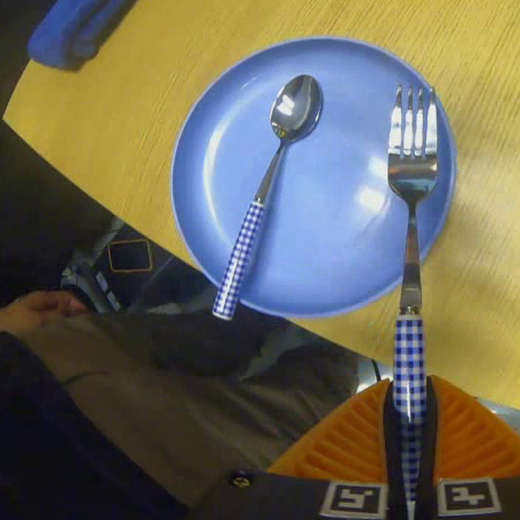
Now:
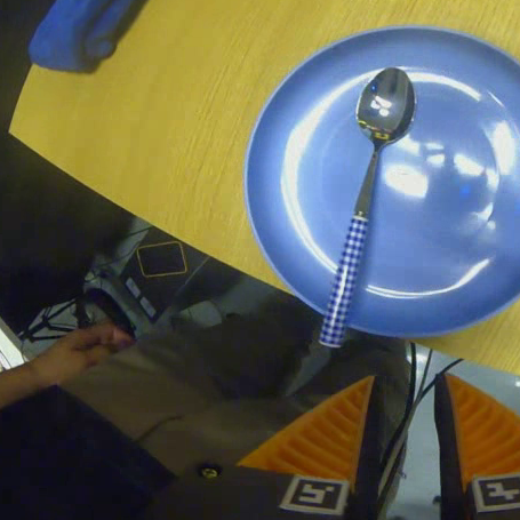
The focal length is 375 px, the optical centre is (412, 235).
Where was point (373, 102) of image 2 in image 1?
[281, 103]
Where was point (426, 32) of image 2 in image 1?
[337, 42]
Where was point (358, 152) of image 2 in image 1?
[267, 147]
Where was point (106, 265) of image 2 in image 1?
[83, 262]
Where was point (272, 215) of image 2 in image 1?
[191, 201]
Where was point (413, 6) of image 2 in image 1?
[337, 20]
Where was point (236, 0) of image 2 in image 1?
[197, 13]
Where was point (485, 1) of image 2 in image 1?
[403, 14]
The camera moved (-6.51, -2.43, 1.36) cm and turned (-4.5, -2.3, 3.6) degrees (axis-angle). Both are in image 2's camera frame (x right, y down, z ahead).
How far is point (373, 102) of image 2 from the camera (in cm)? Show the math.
Match in image 1: (281, 103)
Lens distortion: too large to triangulate
Depth by eye: about 22.0 cm
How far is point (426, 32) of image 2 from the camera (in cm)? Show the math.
Match in image 1: (337, 42)
Lens distortion: too large to triangulate
Depth by eye: about 20.4 cm
